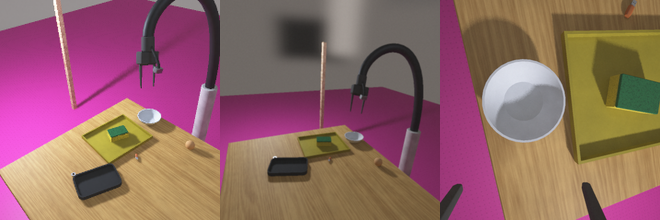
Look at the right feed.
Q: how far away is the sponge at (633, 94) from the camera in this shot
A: About 0.273 meters.
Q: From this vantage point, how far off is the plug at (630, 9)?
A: About 0.294 meters.
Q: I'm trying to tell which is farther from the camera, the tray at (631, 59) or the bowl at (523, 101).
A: The tray.
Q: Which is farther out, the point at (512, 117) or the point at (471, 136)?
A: The point at (471, 136).
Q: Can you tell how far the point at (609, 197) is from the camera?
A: About 0.314 meters.
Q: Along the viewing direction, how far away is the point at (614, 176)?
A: About 0.314 meters.
